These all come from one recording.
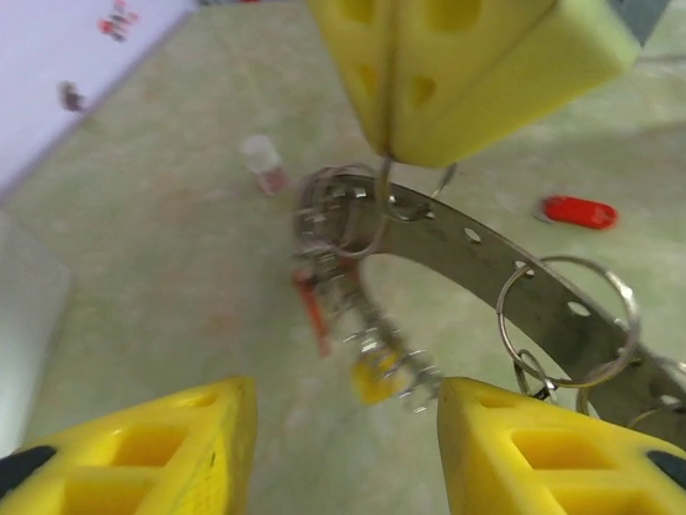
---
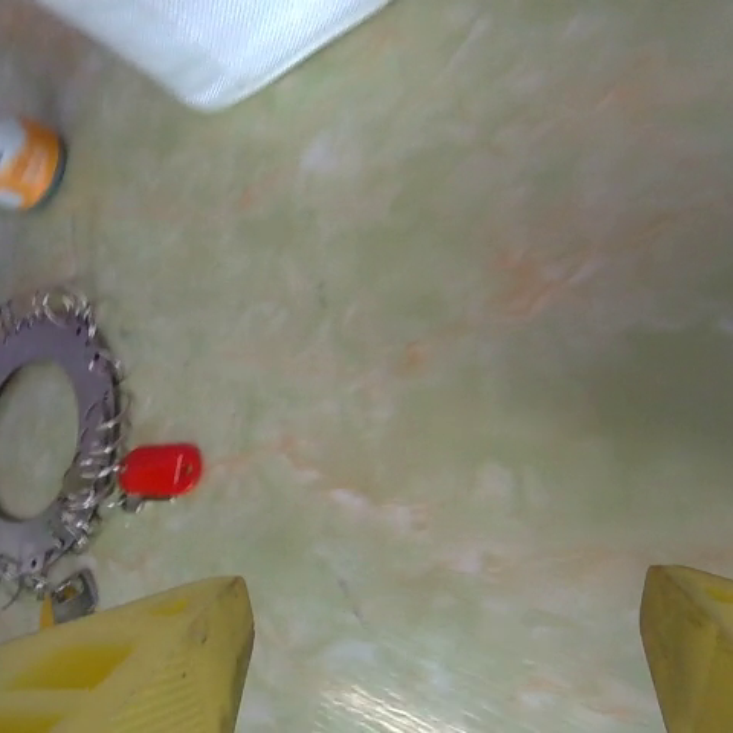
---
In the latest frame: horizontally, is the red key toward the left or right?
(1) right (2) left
2
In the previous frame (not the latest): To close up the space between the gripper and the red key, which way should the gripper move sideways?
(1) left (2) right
2
